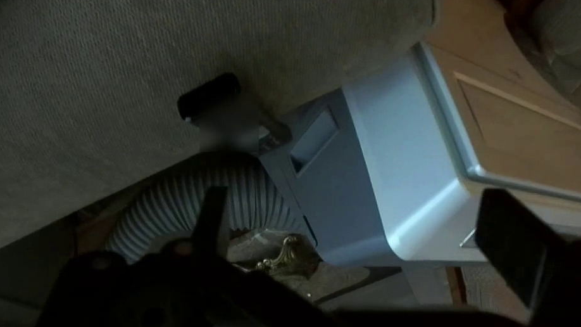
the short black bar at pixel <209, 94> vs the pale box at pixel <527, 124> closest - the short black bar
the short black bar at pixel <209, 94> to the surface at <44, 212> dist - 255mm
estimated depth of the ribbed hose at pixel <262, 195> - 796mm
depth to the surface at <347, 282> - 1349mm
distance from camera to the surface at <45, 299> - 1284mm
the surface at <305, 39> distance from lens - 387mm
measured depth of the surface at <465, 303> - 1130mm
